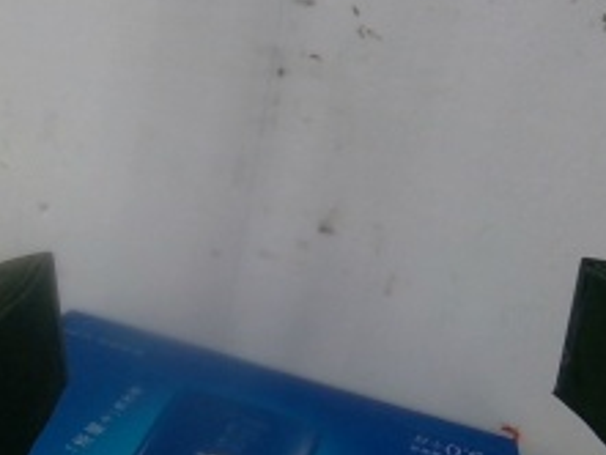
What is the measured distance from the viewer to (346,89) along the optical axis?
27.6cm

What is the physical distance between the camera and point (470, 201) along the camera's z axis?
27.6 centimetres

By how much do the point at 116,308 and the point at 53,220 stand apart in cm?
5.9

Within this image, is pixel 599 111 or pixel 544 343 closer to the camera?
pixel 599 111

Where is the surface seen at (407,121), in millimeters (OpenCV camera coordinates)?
(46, -47, 274)

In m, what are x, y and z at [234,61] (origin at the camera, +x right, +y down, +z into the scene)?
(-0.033, -0.077, 0.282)

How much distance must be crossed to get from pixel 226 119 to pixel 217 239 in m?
0.060

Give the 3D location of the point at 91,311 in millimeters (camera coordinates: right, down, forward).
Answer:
(-119, 47, 323)

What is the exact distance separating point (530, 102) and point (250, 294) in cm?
15.5

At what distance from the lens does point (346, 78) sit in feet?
0.902

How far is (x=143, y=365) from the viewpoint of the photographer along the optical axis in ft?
0.922

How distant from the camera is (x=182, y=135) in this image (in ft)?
0.963

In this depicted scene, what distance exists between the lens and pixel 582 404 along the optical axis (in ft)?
0.307

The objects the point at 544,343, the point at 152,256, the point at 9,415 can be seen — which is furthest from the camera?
the point at 152,256

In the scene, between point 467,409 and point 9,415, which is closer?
point 9,415

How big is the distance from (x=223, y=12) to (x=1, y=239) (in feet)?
0.580

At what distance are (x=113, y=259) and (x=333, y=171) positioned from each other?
127 mm

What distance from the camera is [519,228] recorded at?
27.5 centimetres

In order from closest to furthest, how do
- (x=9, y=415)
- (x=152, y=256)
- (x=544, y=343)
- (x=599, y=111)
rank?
1. (x=9, y=415)
2. (x=599, y=111)
3. (x=544, y=343)
4. (x=152, y=256)

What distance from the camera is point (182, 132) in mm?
293

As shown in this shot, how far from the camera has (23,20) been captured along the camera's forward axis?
0.974ft

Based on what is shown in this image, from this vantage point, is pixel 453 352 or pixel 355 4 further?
pixel 453 352

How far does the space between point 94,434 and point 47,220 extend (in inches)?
5.54
